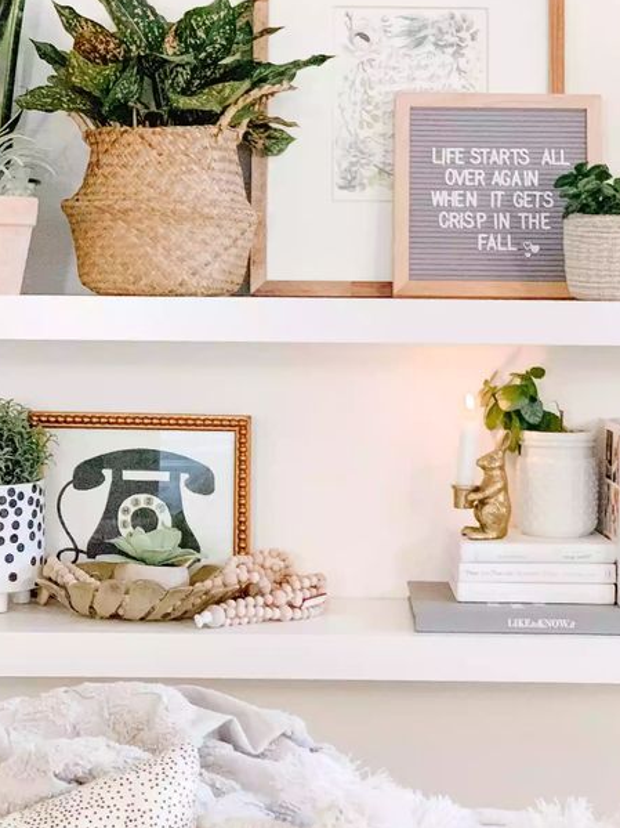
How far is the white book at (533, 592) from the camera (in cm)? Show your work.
Edges: (452, 589), (616, 596)
True span ≈ 21.1 cm
Apparent span = sqrt((616 - 452)^2 + (596 - 589)^2) = 164 px
Focal length ≈ 1410 px
Distance from the camera = focal length * true span / apparent span = 1410 * 21.1 / 164 = 181.4 cm
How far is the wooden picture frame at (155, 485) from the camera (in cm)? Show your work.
Edges: (45, 485), (251, 485)
True span ≈ 28.5 cm
Apparent span = 251 - 45 = 206 px
Distance from the camera = focal length * true span / apparent span = 1410 * 28.5 / 206 = 195.1 cm
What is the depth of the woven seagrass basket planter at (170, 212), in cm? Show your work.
Edges: (62, 209), (254, 209)
True span ≈ 24.0 cm
Apparent span = 254 - 62 = 192 px
Distance from the camera = focal length * true span / apparent span = 1410 * 24.0 / 192 = 176.2 cm
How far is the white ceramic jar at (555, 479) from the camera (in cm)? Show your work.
Edges: (555, 432), (555, 540)
True span ≈ 14.1 cm
Apparent span = 540 - 432 = 108 px
Distance from the camera = focal length * true span / apparent span = 1410 * 14.1 / 108 = 184.1 cm
